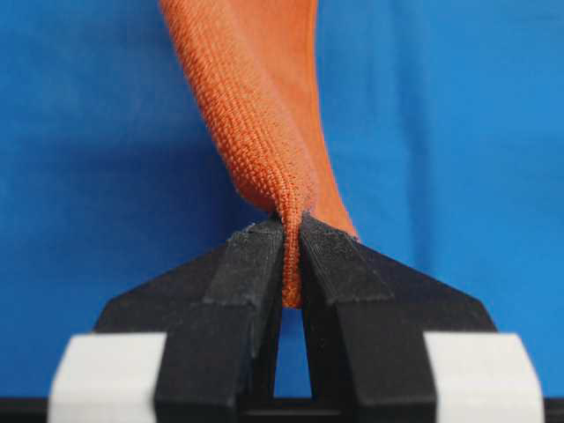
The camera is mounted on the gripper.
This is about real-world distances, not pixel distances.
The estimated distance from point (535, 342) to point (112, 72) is 29.0 cm.
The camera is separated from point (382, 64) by 34.6 cm.
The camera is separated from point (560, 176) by 33.3 cm.
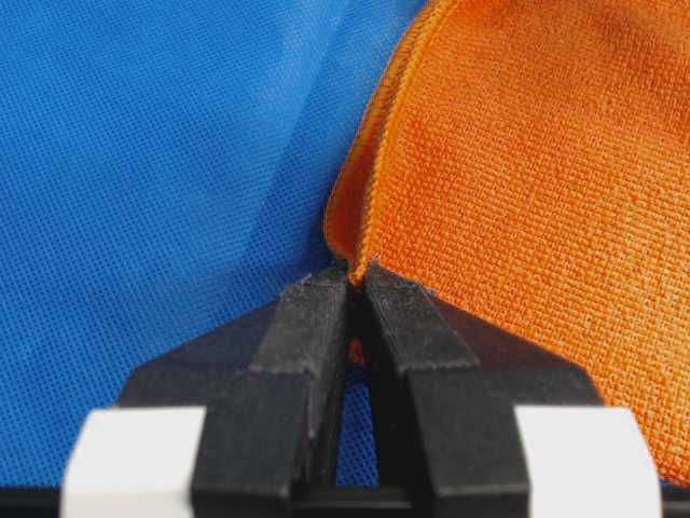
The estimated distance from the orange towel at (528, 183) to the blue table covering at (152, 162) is 9.8 cm.
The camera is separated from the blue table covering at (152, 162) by 18.0 cm.
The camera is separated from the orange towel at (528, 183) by 17.6 cm.
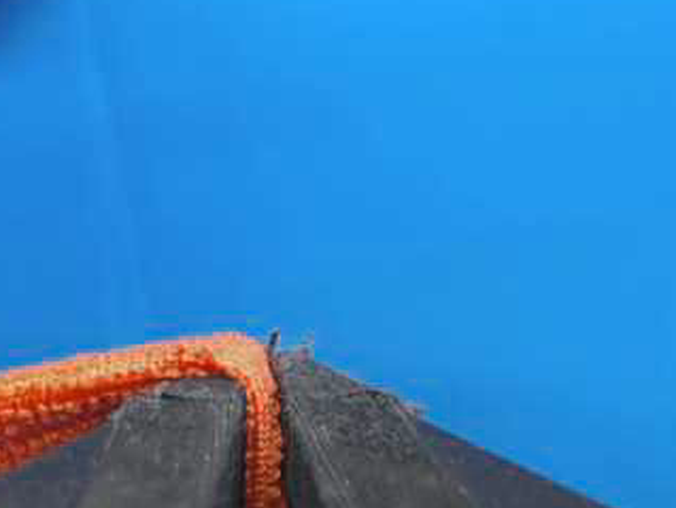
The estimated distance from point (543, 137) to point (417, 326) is 6.3 cm.
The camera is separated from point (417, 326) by 30.8 cm.
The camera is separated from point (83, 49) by 36.3 cm.
